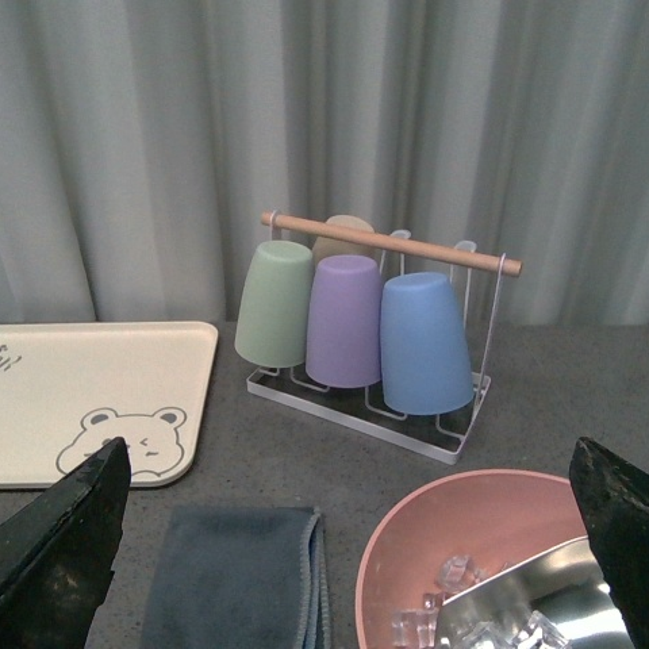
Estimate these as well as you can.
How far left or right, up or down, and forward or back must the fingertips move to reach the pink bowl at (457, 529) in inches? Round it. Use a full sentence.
Expressed in the hand's own frame, the displacement to the pink bowl at (457, 529) is 4 inches to the right, 9 inches down and 6 inches forward.

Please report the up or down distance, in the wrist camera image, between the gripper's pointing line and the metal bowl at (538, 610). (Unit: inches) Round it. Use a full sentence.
The up/down offset of the metal bowl at (538, 610) from the tool axis, in the gripper frame, is 9 inches down.

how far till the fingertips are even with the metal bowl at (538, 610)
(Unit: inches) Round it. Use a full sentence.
To be level with the metal bowl at (538, 610), the gripper must still advance 5 inches.

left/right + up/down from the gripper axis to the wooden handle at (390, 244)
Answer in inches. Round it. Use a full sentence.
The gripper should go 3 inches to the right and 5 inches down.

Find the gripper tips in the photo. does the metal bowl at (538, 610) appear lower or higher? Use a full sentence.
The metal bowl at (538, 610) is lower in the photo.

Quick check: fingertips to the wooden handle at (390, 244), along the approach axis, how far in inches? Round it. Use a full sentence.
For the fingertips to be even with the wooden handle at (390, 244), the arm must advance 16 inches.

